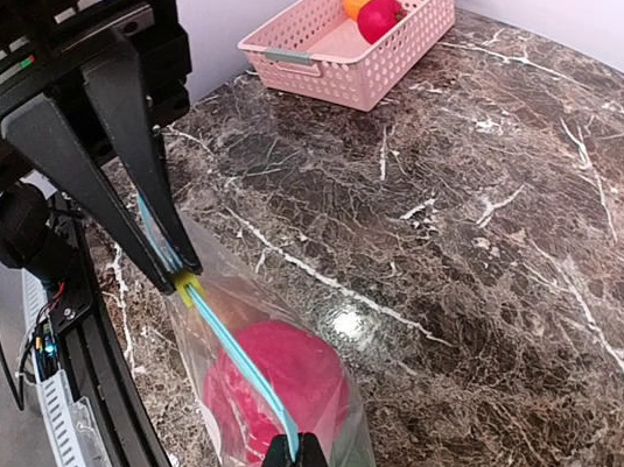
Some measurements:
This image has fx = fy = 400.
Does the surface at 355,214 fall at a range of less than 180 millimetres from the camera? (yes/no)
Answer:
No
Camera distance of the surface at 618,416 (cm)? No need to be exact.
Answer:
About 21 centimetres
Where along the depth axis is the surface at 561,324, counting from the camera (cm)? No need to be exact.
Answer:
About 27 centimetres
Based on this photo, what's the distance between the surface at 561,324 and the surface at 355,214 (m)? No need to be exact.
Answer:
About 0.21 metres
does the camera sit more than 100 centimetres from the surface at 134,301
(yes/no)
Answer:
No
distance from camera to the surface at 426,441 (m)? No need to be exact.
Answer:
About 0.25 metres
